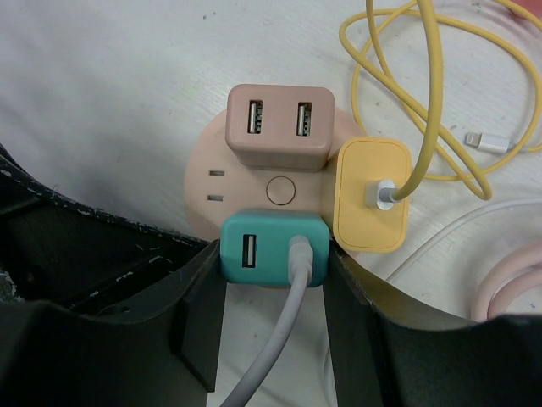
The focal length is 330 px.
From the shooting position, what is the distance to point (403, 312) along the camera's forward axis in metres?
0.071

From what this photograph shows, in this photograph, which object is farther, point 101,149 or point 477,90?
point 101,149

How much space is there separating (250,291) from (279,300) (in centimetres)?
1.9

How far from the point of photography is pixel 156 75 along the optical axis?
0.683ft

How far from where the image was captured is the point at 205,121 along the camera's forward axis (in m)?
0.204

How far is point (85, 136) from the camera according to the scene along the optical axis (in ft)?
0.700

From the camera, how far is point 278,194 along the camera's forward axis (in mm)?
165

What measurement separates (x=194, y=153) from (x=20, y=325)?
0.145 meters

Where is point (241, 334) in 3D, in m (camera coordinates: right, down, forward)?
(-0.022, 0.076, 0.200)

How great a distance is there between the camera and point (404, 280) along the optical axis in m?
0.190

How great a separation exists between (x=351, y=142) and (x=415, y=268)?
10.1 centimetres

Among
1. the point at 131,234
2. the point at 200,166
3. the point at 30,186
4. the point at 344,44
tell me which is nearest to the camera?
the point at 30,186

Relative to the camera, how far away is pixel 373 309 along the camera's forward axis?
0.074 metres

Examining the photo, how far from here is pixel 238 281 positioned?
12.4cm

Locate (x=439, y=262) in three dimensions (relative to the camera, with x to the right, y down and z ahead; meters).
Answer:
(0.091, 0.030, 0.187)

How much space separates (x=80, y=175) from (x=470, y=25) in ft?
0.824

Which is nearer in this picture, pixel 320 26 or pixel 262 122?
pixel 262 122
